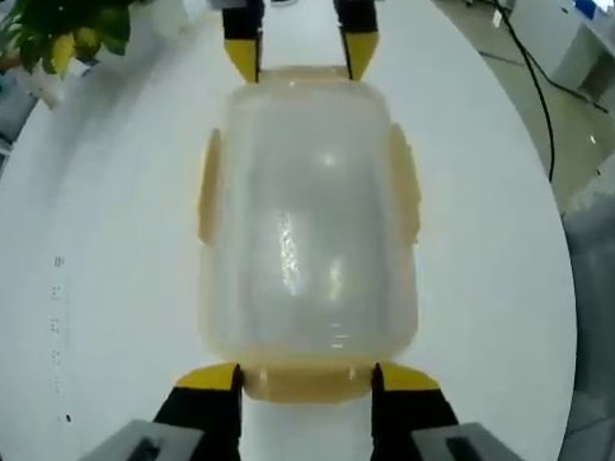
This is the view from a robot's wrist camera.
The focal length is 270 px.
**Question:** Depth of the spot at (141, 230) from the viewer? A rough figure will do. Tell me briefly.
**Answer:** About 0.23 meters.

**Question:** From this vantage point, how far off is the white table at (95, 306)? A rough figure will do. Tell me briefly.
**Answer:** Maybe 0.21 meters.

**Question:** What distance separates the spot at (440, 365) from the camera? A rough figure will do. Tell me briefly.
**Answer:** Close to 0.17 meters.

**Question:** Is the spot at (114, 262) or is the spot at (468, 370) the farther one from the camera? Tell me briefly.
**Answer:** The spot at (114, 262) is farther.

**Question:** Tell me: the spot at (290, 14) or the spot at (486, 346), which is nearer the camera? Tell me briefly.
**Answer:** the spot at (486, 346)

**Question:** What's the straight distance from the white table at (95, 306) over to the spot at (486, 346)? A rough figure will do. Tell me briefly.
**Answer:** Best guess: 0.38 meters.

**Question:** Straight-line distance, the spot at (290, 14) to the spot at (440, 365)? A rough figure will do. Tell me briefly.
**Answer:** ~0.51 meters

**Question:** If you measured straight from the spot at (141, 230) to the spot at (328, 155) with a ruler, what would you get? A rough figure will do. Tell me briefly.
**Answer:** Estimated: 0.20 meters.

